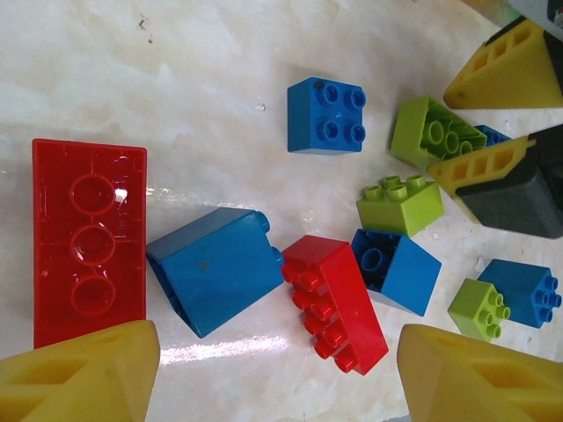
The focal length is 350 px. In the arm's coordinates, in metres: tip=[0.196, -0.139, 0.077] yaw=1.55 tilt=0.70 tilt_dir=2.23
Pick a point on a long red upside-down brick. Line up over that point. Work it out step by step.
Long red upside-down brick: at (88, 242)
Going straight down, the gripper lands at: (225, 307)
Error right in the picture ~ -0.042 m
Error up in the picture ~ 0.025 m
Picture right, in the arm's axes = (cos(yaw), sin(yaw)) = (cos(1.55), sin(1.55)) = (0.021, 1.000)
Picture up, in the arm's axes = (-sin(yaw), cos(yaw)) = (-1.000, 0.021)
Move = error right * picture right + error up * picture up = -0.042 * (0.021, 1.000) + 0.025 * (-1.000, 0.021) = (-0.026, -0.041) m
Goal = tip + move = (0.196, -0.139) + (-0.026, -0.041) = (0.170, -0.180) m
Distance to move = sqrt((-0.026)**2 + (-0.041)**2) = 0.049 m
Lined up to begin with (within 0.02 m)? 0.049 >= 0.02, so no
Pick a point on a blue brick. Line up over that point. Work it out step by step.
Blue brick: at (215, 268)
Going straight down, the gripper lands at: (225, 307)
Error right in the picture ~ -0.003 m
Error up in the picture ~ 0.015 m
Picture right, in the arm's axes = (cos(yaw), sin(yaw)) = (cos(1.55), sin(1.55)) = (0.021, 1.000)
Picture up, in the arm's axes = (-sin(yaw), cos(yaw)) = (-1.000, 0.021)
Move = error right * picture right + error up * picture up = -0.003 * (0.021, 1.000) + 0.015 * (-1.000, 0.021) = (-0.015, -0.003) m
Goal = tip + move = (0.196, -0.139) + (-0.015, -0.003) = (0.181, -0.142) m
Distance to move = sqrt((-0.015)**2 + (-0.003)**2) = 0.015 m
Lined up to begin with (within 0.02 m)? 0.015 < 0.02, so yes
